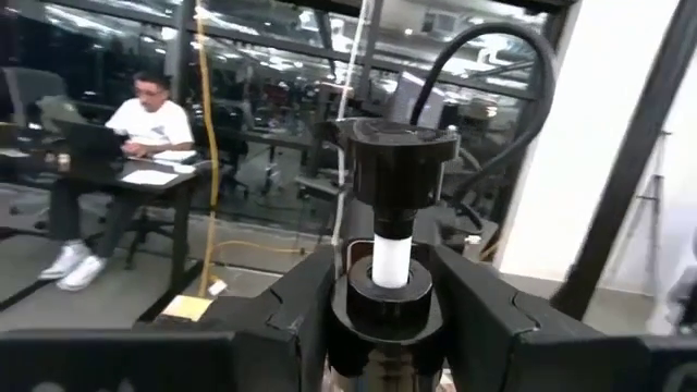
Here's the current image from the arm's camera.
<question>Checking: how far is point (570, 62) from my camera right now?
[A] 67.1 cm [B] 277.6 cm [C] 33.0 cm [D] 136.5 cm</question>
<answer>[B] 277.6 cm</answer>
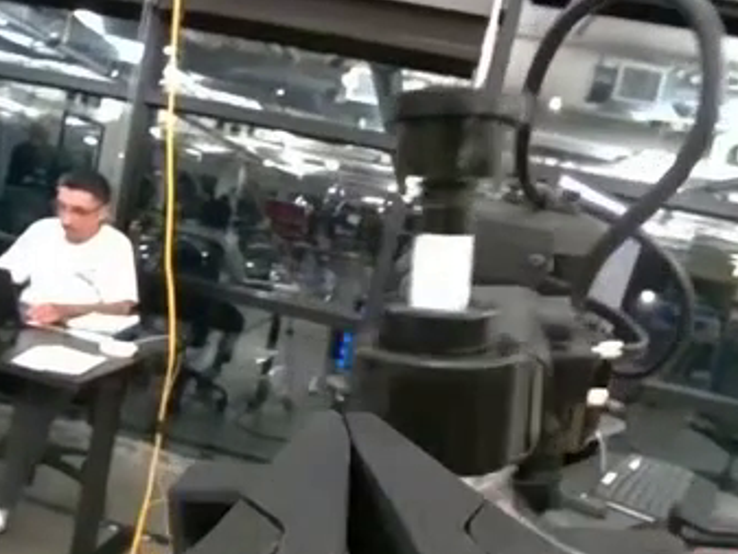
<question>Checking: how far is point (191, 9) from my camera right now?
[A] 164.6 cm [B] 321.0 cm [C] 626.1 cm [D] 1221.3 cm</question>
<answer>[B] 321.0 cm</answer>
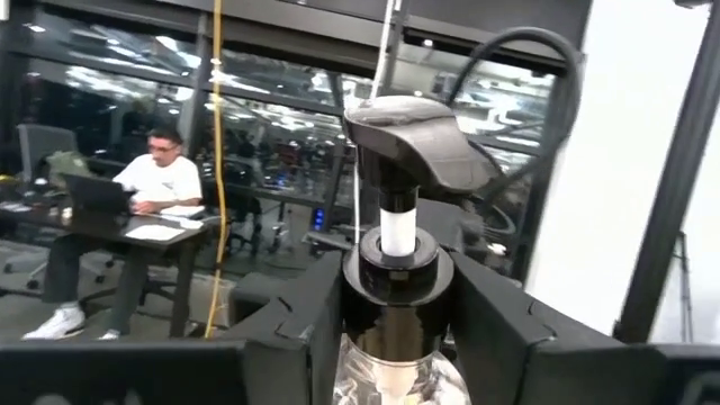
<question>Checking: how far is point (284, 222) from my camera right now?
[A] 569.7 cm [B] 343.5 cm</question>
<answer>[B] 343.5 cm</answer>
